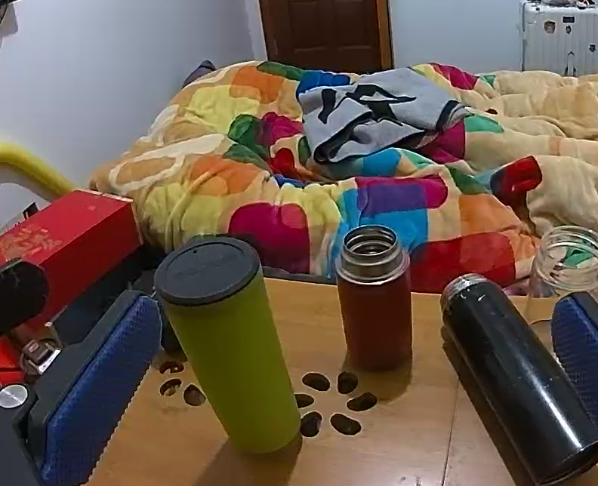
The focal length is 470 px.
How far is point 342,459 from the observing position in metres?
0.35

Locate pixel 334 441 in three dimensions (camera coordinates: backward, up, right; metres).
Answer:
(-0.364, -0.166, 0.026)

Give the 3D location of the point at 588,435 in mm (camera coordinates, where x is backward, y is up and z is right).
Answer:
(-251, -139, 186)

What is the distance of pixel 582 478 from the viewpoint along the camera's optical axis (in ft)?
0.91

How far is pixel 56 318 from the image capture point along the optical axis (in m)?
0.66

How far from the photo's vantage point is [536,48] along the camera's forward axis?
1.53 meters

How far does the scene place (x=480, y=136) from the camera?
0.85 meters

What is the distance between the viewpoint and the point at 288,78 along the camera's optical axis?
123.4cm

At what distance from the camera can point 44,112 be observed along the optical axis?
1454 millimetres

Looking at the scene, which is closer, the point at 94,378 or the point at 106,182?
the point at 94,378

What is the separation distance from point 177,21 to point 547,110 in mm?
1875

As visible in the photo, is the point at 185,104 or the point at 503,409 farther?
the point at 185,104

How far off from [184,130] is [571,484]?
3.417 feet

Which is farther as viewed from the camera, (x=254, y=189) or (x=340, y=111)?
(x=340, y=111)

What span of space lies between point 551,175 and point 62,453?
2.451ft

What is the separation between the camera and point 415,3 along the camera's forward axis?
1998 mm

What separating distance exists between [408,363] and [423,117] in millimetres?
617

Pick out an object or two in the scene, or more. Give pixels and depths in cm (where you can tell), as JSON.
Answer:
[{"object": "brown open flask", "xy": [374, 308], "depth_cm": 37.2}, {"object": "black flask", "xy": [522, 382], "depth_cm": 31.1}, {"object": "clear glass jar", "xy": [571, 261]}]
